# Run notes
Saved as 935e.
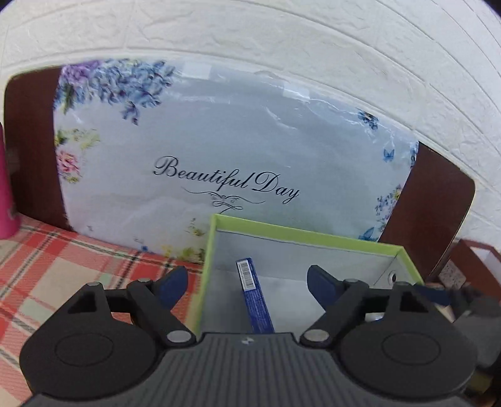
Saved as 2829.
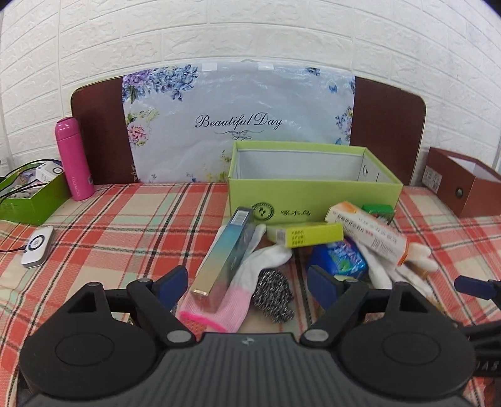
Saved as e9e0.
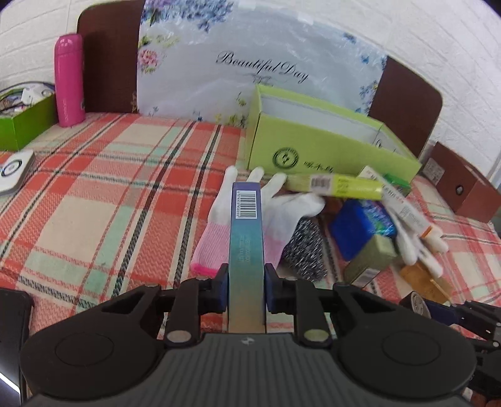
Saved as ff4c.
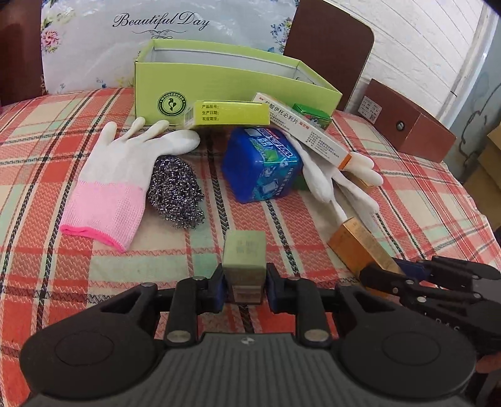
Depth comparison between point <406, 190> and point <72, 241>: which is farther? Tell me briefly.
Looks like point <406, 190>.
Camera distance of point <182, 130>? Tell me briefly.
18.6cm, roughly.
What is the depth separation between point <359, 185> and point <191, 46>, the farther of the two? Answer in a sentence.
Point <191, 46> is 5.3cm farther back.
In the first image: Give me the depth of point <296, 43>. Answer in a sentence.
That's 20.6cm.
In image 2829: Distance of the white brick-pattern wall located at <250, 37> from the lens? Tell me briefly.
Close to 36.3cm.
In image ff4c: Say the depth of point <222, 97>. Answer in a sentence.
The camera is 25.8cm from point <222, 97>.
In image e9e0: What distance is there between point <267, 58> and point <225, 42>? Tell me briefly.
Looks like 8.1cm.
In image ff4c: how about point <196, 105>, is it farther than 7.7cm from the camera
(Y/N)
Y
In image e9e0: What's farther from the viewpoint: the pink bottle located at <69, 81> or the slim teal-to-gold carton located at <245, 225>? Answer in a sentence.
The farther one is the pink bottle.
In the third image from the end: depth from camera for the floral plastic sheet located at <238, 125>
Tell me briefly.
Looks like 44.3cm.
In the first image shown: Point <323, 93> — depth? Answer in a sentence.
It's 22.4cm away.
